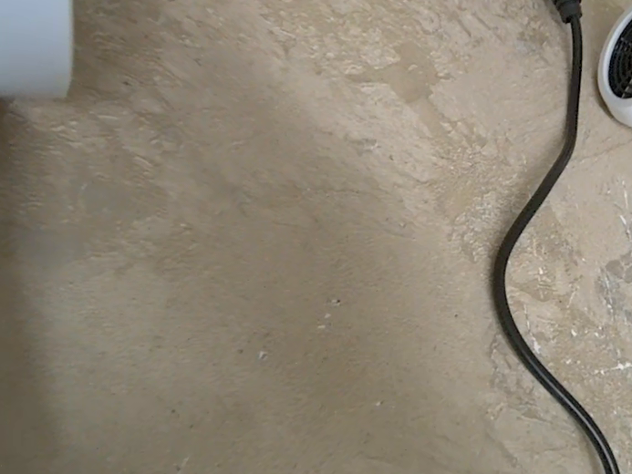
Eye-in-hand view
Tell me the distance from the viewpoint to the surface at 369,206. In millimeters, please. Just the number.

226

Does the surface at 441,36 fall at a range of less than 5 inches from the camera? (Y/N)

N

